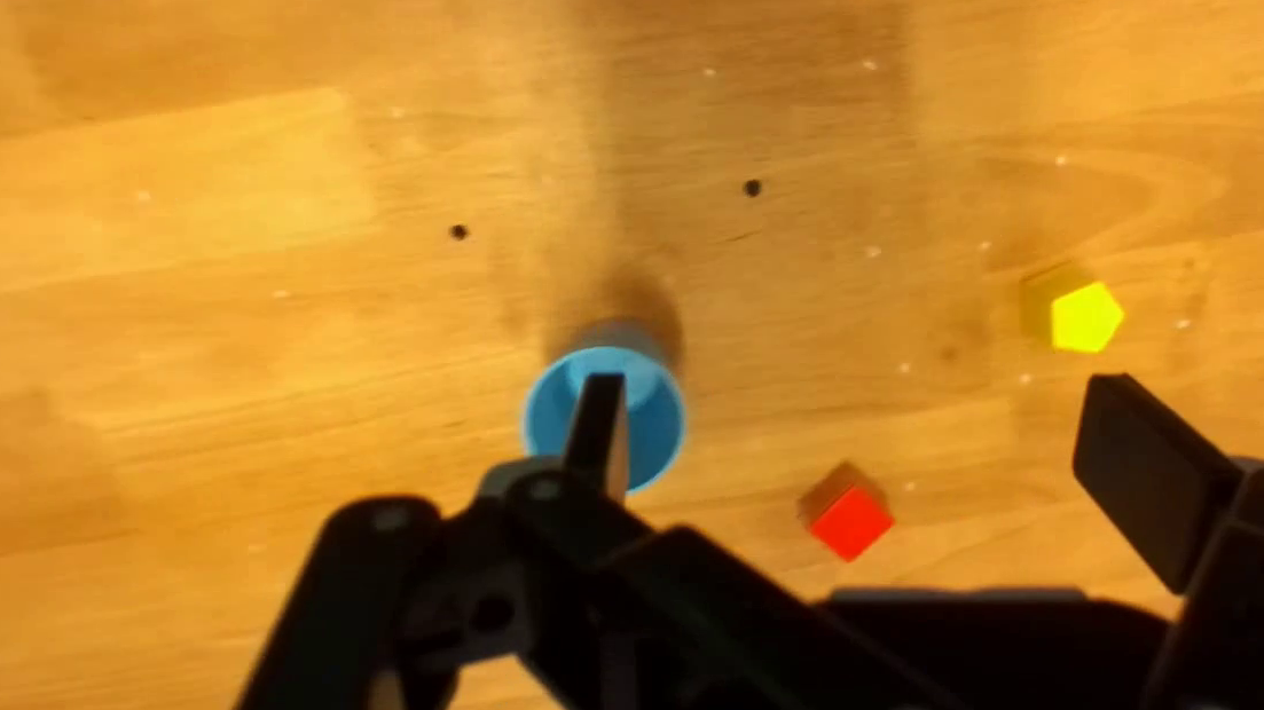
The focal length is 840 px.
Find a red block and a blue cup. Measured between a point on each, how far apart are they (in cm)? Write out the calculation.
Red block: pixel (850, 521), depth: about 52.6 cm
Blue cup: pixel (656, 417), depth: about 47.3 cm
Difference across the image: about 13.7 cm
Depth difference = 52.6 - 47.3 = 5.3 cm
Total distance = sqrt(difference across the image^2 + depth difference^2) = sqrt(13.7^2 + 5.3^2) = 14.7 cm
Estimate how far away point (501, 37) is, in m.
0.454
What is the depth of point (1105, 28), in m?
0.465
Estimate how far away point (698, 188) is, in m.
0.481
